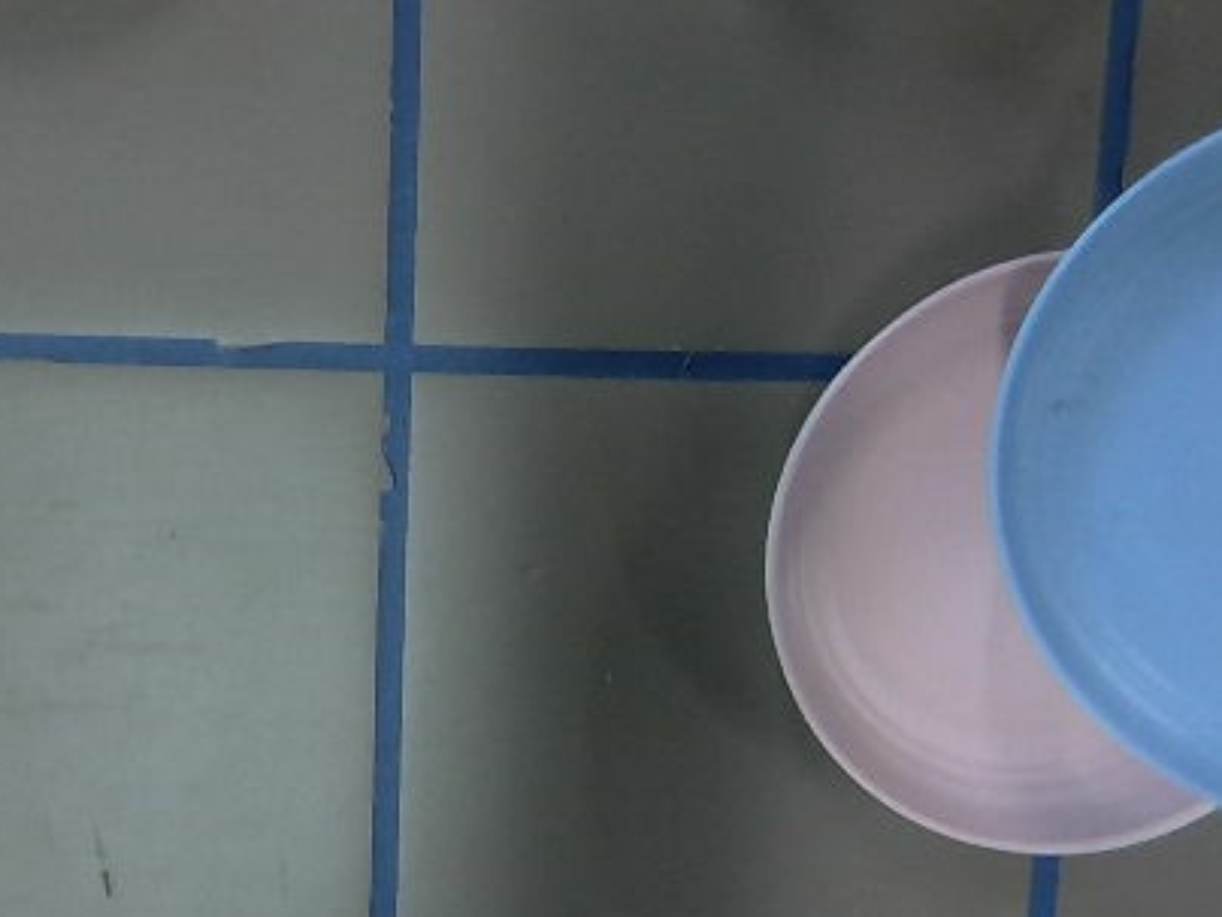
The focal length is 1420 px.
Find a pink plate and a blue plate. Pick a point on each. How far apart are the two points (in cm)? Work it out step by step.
Pink plate: pixel (918, 679), depth ≈ 49.1 cm
Blue plate: pixel (1187, 458), depth ≈ 43.8 cm
Difference in the image plane ≈ 10.0 cm
Depth difference = 49.1 − 43.8 = 5.3 cm
Straight-line distance = √(difference in the image plane² + depth difference²) = √(10.0² + 5.3²) = 11.3 cm
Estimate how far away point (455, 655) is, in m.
0.50
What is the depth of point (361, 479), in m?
0.49
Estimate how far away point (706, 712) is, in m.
0.50
